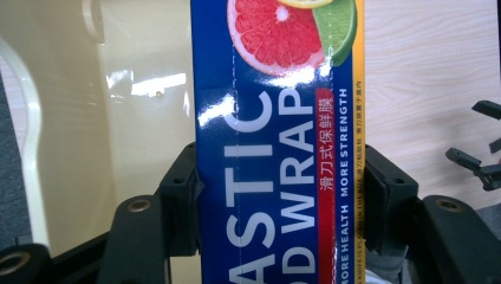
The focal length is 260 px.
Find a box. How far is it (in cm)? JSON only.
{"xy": [279, 50], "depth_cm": 8.0}
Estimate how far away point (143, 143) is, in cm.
34.9
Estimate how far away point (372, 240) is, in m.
0.079
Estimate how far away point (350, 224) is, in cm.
8.2
